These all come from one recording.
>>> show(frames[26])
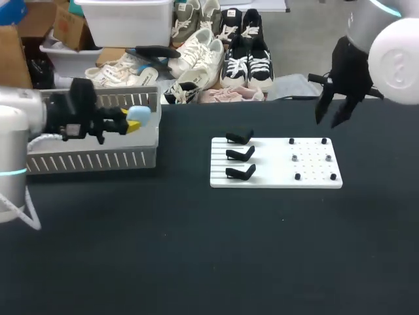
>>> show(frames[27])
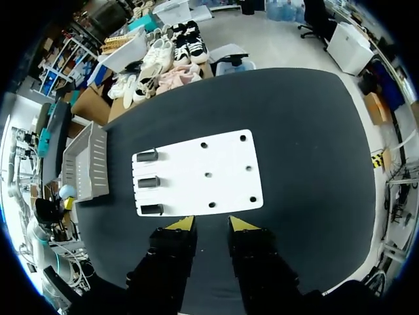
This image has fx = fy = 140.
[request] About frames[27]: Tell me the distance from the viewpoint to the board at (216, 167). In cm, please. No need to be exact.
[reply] 27
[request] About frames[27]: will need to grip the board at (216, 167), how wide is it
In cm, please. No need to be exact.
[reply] 16
